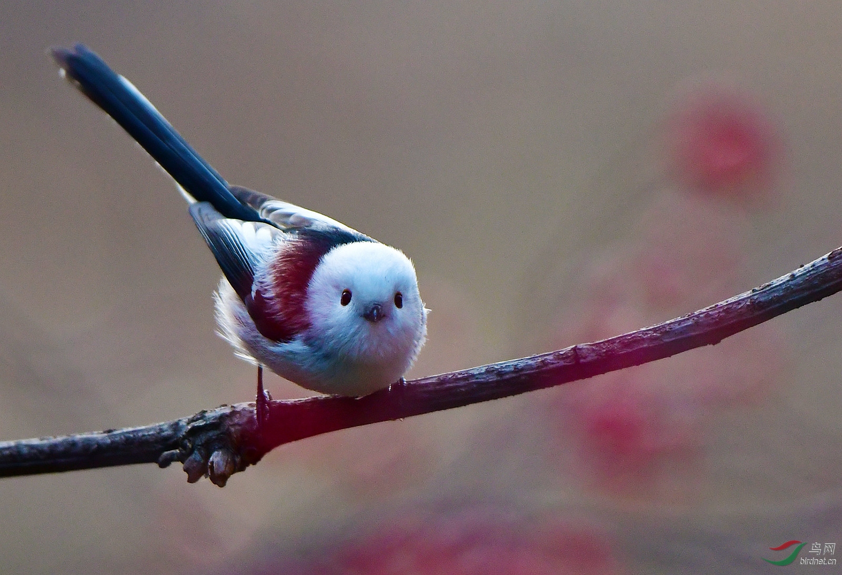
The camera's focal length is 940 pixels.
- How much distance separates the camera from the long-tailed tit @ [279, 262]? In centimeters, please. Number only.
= 23.5
